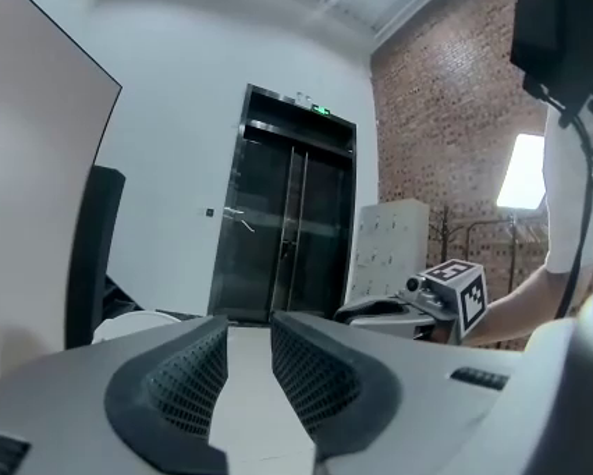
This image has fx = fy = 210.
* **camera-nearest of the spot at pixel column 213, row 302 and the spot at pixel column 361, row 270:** The spot at pixel column 213, row 302
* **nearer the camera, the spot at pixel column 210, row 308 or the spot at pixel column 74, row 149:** The spot at pixel column 74, row 149
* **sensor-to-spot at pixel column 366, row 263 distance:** 9.9 ft
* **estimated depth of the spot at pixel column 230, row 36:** 7.6 ft
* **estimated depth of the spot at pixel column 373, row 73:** 11.9 ft
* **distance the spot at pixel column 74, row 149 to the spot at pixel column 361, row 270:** 10.8 ft
